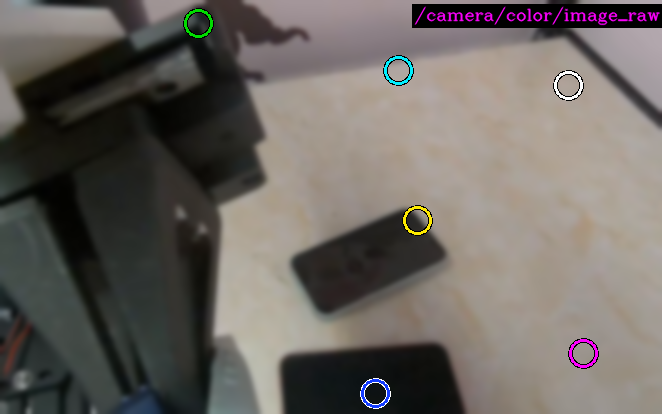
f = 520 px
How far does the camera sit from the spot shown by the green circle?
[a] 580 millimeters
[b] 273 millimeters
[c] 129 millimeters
[c]

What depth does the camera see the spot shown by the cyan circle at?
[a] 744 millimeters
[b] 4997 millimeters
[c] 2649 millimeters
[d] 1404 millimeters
[a]

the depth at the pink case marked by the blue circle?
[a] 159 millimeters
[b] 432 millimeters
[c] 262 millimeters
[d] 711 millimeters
[b]

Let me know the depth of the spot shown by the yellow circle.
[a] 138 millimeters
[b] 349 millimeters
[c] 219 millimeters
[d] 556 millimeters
[d]

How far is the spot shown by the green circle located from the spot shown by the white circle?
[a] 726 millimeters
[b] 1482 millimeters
[a]

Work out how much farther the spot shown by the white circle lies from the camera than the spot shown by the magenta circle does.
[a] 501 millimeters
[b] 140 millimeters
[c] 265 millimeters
[c]

